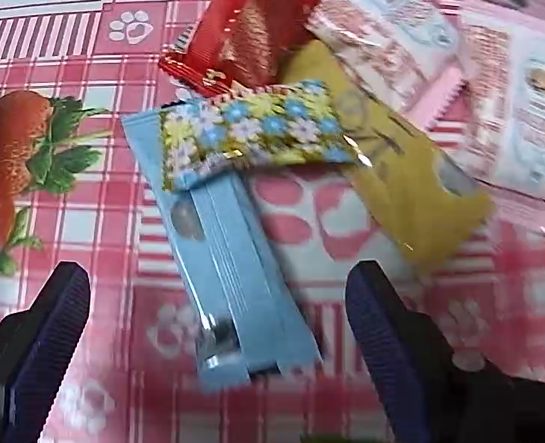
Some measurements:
What depth does the camera see pixel (260, 362) at? Round it. Reply in plain English.
5 inches, roughly.

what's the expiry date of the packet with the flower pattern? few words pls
Can't tell from the photo

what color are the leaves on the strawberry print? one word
Green

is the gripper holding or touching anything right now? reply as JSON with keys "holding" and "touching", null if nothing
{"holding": null, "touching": null}

Give me the range from the camera to the floral packet at (257, 128). Round it. Reply in plain English.
Maybe 5 inches.

Quick one: depth of the yellow packet at (407, 187)? Round it. Reply in plain English.
Its depth is about 6 inches.

